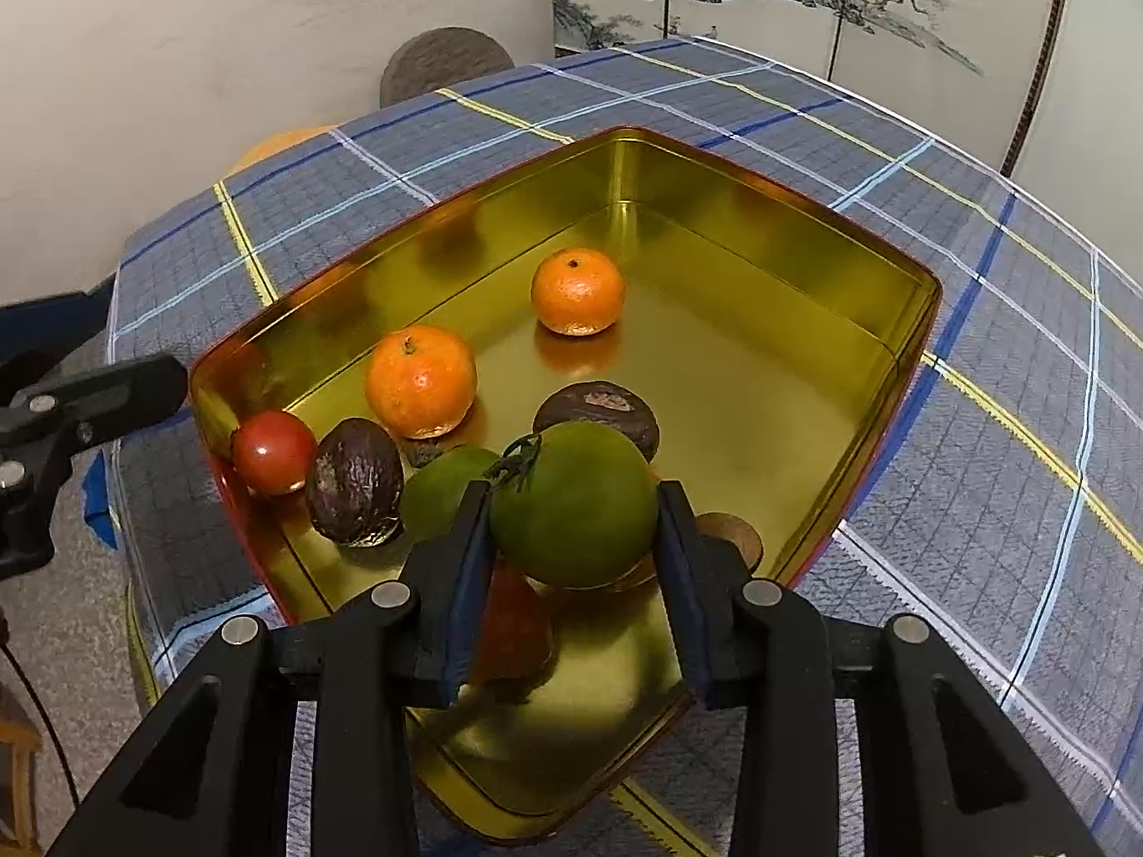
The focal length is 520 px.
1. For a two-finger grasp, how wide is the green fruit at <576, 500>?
3 centimetres
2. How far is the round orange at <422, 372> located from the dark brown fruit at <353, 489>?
4 centimetres
